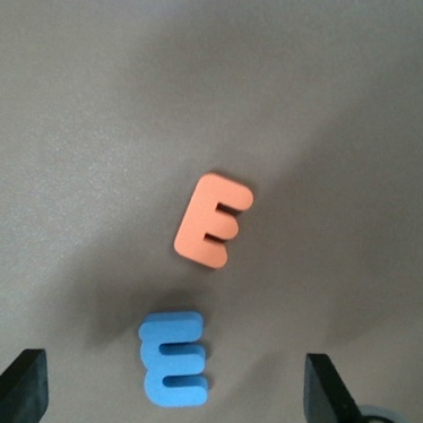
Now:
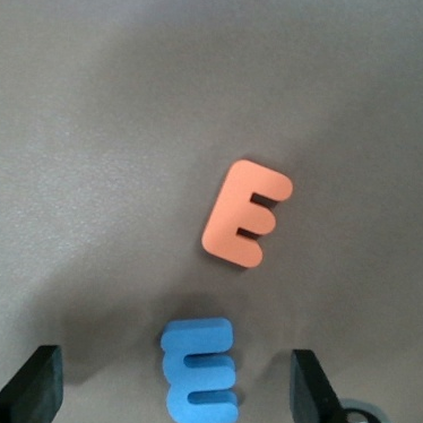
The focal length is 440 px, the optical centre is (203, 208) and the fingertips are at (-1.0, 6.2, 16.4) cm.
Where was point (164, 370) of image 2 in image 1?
[141, 357]
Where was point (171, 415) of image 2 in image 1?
[148, 396]
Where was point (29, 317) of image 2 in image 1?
[25, 308]
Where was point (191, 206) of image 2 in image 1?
[166, 213]
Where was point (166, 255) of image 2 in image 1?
[144, 256]
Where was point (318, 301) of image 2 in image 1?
[280, 297]
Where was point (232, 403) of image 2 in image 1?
[202, 386]
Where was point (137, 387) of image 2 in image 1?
[118, 371]
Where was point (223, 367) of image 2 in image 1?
[194, 354]
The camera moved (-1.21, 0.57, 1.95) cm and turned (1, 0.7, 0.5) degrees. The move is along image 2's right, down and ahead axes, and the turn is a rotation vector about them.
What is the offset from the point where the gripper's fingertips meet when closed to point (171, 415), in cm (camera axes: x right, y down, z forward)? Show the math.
Match in image 1: (148, 396)
Lens distortion: small
Without the rotation = (148, 396) rotated by (-1, -0.7, -0.5) degrees = (144, 406)
Parallax in x = 144 - 171 = -27 px
Pixels from centre = 144 - 203 = -59 px
Depth = (focal length * move right - pixels from centre * move ahead) / parallax = (440 * (-1.21) - (-59) * 1.95) / (-27) = (-532.4 - (-115.05)) / (-27) = -417.35 / (-27) = 15.5 cm
Right of the camera = (x - centre x) * depth / focal length = (171 - 203) * 15.5 / 440 = -1.1 cm
Down from the camera = (y - centre y) * depth / focal length = (415 - 208) * 15.5 / 440 = 7.3 cm
From the fingertips = (right, down, depth) - fingertips = (-1.1, 7.3, 15.5) - (-1.0, 6.2, 16.4) = (-0.1, 1.1, -0.9) cm
Would closing now pinch that exact spot? yes
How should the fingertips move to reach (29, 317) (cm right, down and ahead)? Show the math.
Match in image 1: (25, 308)
Lens distortion: small, but the point shifts too little to triangulate reliably
Depth ≈ 15.2 cm
Right of the camera = (x - centre x) * depth / focal length = (29 - 203) * 15.2 / 440 = -6.0 cm
Down from the camera = (y - centre y) * depth / focal length = (317 - 208) * 15.2 / 440 = 3.8 cm
From the fingertips = (right, down, depth) - fingertips = (-6.0, 3.8, 15.2) - (-1.0, 6.2, 16.4) = (-5.0, -2.4, -1.2) cm
Would closing now pinch that exact spot? no
